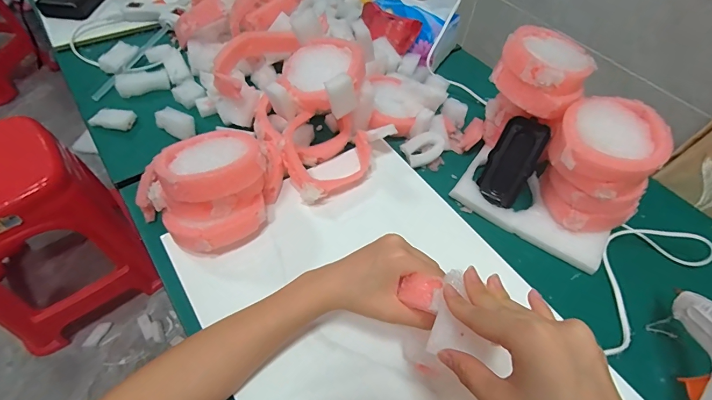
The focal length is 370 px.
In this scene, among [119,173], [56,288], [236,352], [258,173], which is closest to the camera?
[236,352]

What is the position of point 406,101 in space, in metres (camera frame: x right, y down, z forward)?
(0.068, -0.133, 0.506)

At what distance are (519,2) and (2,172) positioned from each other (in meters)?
1.14

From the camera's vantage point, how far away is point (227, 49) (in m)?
0.49

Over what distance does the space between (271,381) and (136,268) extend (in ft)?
2.88

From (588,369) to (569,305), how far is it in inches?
10.48

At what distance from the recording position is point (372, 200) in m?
0.45

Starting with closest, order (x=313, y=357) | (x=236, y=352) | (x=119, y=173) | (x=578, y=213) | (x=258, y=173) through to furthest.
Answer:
1. (x=236, y=352)
2. (x=313, y=357)
3. (x=258, y=173)
4. (x=578, y=213)
5. (x=119, y=173)

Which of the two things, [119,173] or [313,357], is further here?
[119,173]

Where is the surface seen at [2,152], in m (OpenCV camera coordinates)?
(-0.787, -0.106, 0.833)

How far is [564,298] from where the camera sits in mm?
404

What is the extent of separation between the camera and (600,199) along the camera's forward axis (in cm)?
38.6

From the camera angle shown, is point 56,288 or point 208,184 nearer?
point 208,184

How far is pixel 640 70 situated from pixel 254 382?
2.272 ft

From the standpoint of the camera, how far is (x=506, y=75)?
0.42 metres

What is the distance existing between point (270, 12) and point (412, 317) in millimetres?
487

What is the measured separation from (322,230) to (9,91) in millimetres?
1957

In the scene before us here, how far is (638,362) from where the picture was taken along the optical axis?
364mm

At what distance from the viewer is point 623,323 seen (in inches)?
15.11

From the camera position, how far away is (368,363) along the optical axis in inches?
13.31

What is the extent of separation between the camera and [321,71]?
0.45 metres

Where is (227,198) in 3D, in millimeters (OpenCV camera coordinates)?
(-123, -2, 360)
